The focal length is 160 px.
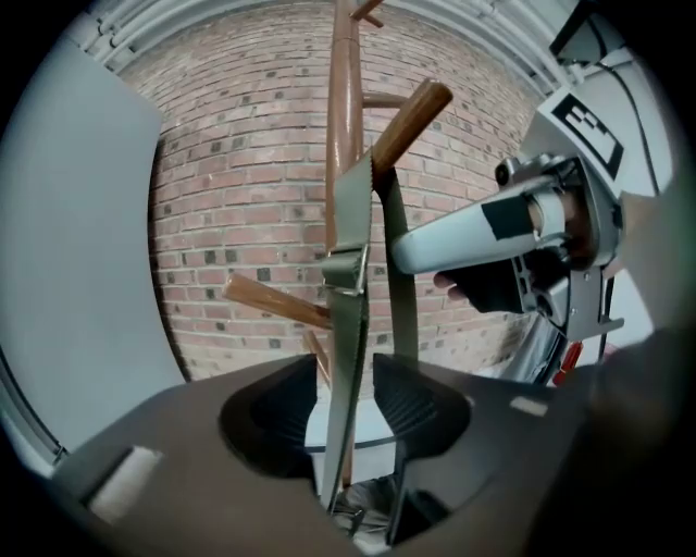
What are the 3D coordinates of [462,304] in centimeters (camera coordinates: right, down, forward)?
(45.6, 10.7, 56.7)

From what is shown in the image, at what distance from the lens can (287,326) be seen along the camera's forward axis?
496 mm

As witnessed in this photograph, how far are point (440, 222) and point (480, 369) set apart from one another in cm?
106.3

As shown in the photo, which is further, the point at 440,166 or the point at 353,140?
the point at 440,166

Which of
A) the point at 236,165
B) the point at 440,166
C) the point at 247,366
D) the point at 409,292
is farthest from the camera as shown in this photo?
the point at 247,366

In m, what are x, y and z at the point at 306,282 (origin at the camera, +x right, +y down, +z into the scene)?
(-0.122, 0.015, 0.474)

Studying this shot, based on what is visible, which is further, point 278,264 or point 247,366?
point 247,366

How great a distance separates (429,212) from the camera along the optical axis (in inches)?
18.76

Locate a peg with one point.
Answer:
[408,120]

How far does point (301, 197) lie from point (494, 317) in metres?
0.943

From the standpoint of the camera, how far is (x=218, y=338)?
473mm

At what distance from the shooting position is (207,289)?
43.6cm

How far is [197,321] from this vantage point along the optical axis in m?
0.450

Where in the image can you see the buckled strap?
(346, 326)

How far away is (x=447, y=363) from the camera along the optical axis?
629 mm

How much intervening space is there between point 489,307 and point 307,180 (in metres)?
0.484

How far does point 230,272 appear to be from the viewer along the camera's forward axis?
436 millimetres

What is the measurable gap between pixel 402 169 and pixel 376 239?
240 millimetres

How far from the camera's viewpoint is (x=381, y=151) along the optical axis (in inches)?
3.27
